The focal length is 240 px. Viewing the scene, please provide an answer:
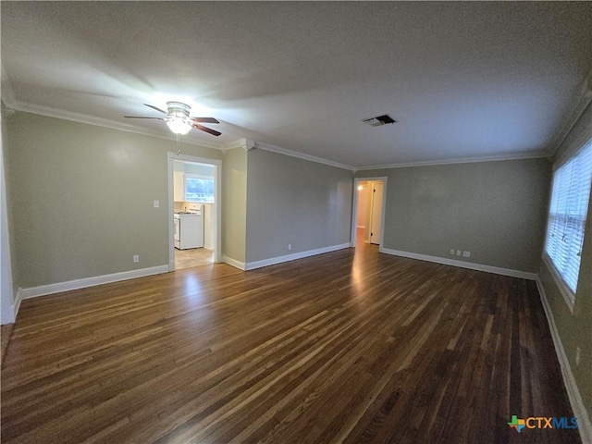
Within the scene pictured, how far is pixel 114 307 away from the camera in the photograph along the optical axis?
2.88 m

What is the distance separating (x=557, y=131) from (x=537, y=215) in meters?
1.96

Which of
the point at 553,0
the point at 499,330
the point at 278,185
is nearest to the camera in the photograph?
the point at 553,0

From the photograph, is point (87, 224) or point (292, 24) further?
point (87, 224)

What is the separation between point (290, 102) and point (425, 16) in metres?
1.46

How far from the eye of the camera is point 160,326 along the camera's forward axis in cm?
251

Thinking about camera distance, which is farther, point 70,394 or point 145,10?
point 70,394

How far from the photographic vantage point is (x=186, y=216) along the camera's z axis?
19.6 ft

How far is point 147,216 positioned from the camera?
3.99 meters

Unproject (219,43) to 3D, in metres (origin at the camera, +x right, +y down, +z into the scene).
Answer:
(-0.52, -1.23, 1.62)

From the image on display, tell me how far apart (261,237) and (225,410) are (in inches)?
133

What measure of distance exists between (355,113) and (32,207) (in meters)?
4.22

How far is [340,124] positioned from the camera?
322cm

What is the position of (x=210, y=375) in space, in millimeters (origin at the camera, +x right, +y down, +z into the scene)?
(-665, 1191, 1842)

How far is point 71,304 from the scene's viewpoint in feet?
9.57

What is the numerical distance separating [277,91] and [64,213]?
132 inches

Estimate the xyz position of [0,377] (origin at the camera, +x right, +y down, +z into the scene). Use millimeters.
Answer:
(-2186, 1153, 1752)

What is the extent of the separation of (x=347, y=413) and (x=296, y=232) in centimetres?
410

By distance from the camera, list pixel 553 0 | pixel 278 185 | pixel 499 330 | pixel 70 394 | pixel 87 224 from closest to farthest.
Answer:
pixel 553 0 → pixel 70 394 → pixel 499 330 → pixel 87 224 → pixel 278 185

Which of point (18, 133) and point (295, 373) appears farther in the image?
point (18, 133)

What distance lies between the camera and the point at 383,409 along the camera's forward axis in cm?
158

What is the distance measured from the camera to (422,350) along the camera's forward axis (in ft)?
7.34

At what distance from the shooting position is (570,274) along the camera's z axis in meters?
2.36
